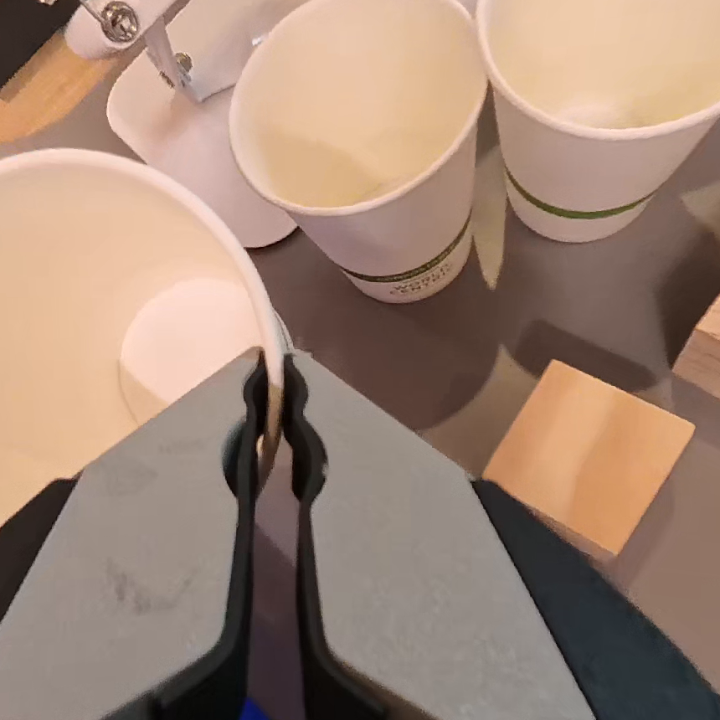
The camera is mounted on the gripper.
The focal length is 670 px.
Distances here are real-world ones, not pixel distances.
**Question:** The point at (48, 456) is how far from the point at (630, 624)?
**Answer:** The segment joining the point at (630, 624) and the point at (48, 456) has a length of 135 mm.

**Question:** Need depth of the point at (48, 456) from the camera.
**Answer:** The point at (48, 456) has a depth from the camera of 158 mm.

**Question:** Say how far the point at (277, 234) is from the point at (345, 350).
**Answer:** A straight line from the point at (277, 234) to the point at (345, 350) would be 74 mm long.

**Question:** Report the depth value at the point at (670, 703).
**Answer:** The camera is separated from the point at (670, 703) by 68 mm.

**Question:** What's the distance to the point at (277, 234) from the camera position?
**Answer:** From the viewpoint of this photo, the point at (277, 234) is 353 mm away.

